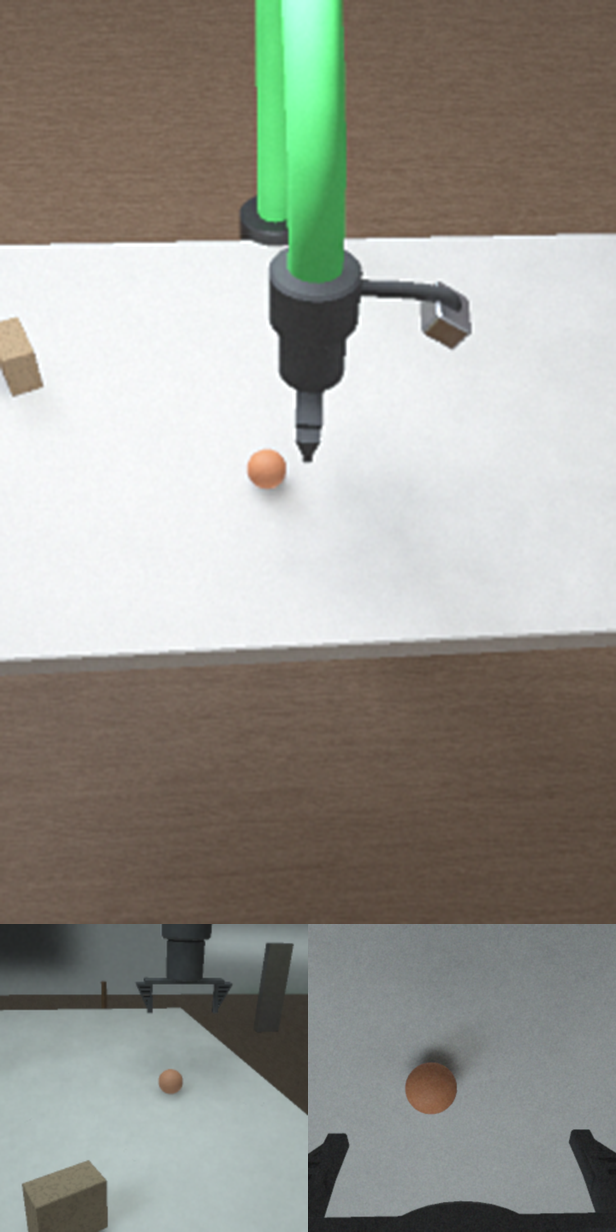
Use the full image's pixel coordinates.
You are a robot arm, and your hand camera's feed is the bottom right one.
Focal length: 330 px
Q: distance between the point at <568, 1162> and the ball at pixel <430, 1088> in millimeters? Answer in JSON. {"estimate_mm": 177}
Q: distance between the point at <436, 1047> and the point at <394, 943> in millimeters? Answer in JSON. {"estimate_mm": 80}
Q: distance between the point at <394, 1002> and the point at <500, 1004> in millimeters? Answer in JSON. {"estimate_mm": 76}
Q: distance between the point at <407, 945> and the point at <499, 1080> in millimeters? Answer in JSON. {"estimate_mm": 125}
Is the point at <568, 1162> at a shallower depth than the point at <500, 1004>? Answer in JSON. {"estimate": false}
Distance of the ball at pixel <430, 1088> from the lens in millimeters? Answer in JSON. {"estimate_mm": 231}
